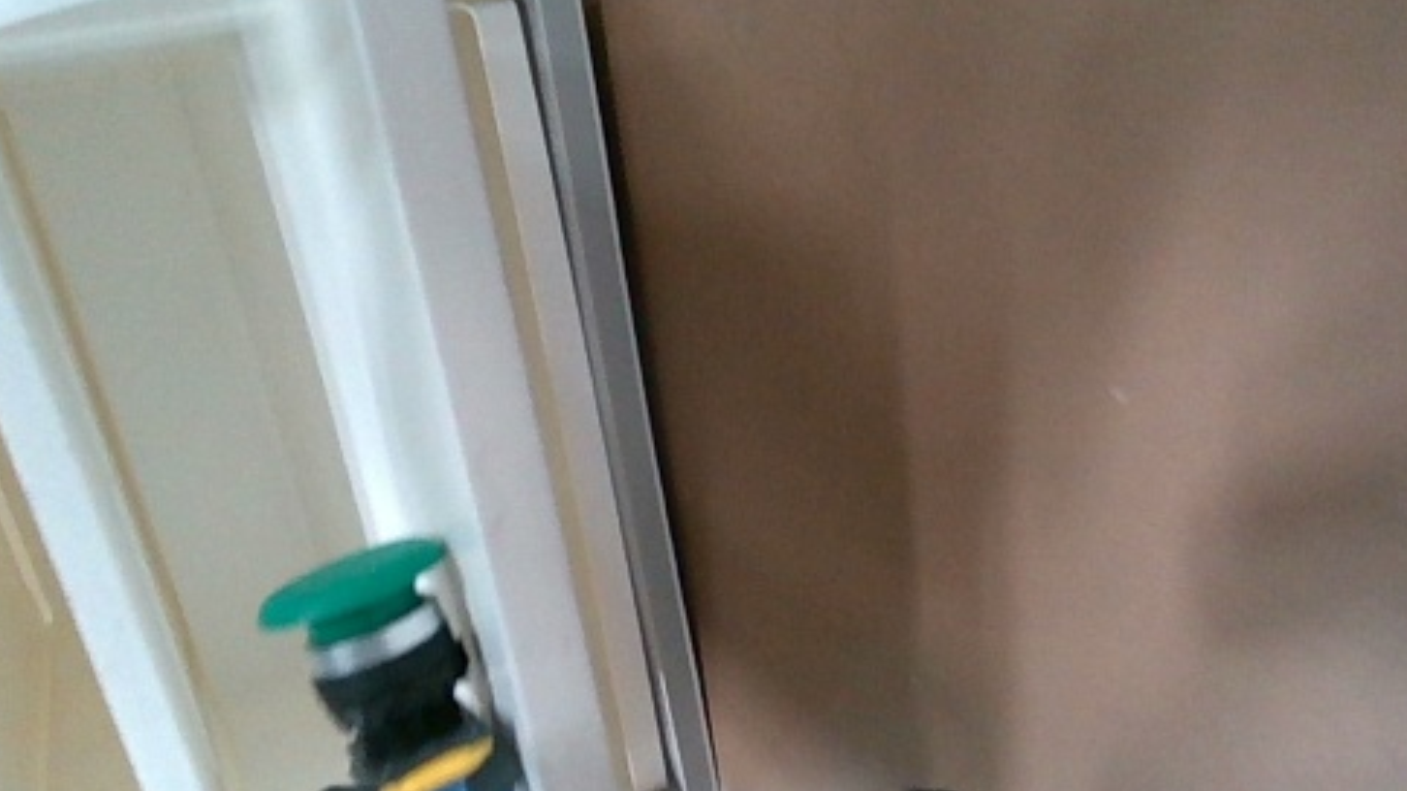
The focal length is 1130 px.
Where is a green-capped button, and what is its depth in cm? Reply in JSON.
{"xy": [361, 591], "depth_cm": 22.1}
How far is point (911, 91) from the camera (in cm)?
19.8
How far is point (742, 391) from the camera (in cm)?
28.8
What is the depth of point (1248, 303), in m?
0.150
